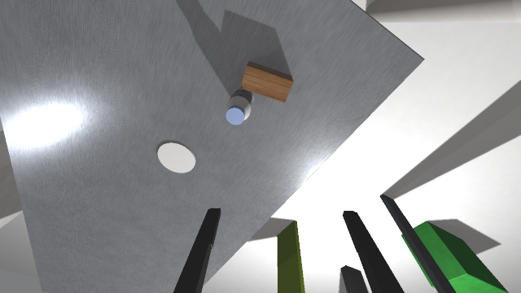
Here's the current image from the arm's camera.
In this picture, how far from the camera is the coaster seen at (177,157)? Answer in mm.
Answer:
475 millimetres.
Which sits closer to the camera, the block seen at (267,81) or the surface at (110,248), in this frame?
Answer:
The block seen at (267,81).
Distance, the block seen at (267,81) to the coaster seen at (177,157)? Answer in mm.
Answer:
299 millimetres.
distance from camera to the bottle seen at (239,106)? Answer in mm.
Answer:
310 millimetres.
